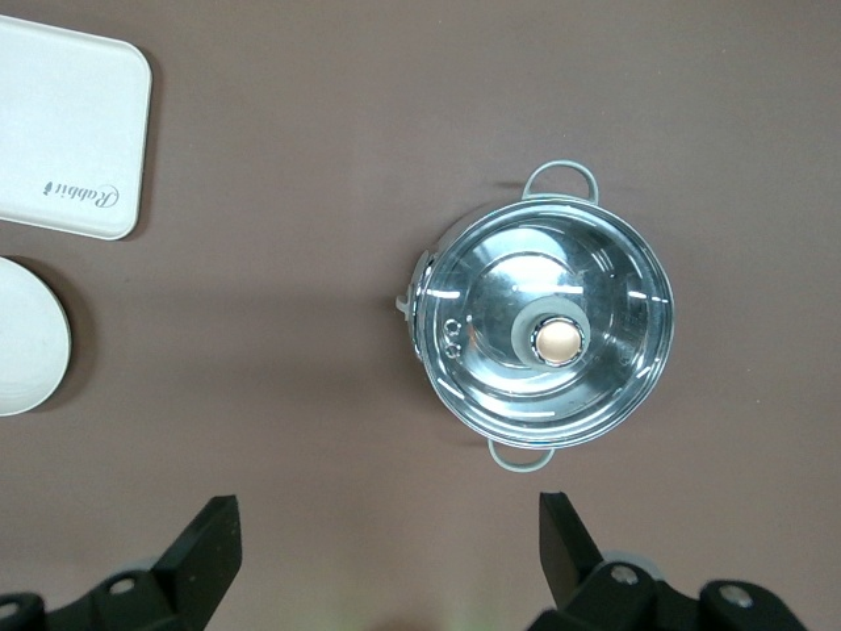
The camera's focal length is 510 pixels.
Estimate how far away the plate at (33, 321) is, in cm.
62.8
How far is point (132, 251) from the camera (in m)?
0.606
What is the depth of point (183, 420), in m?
0.643
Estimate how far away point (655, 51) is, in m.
0.560
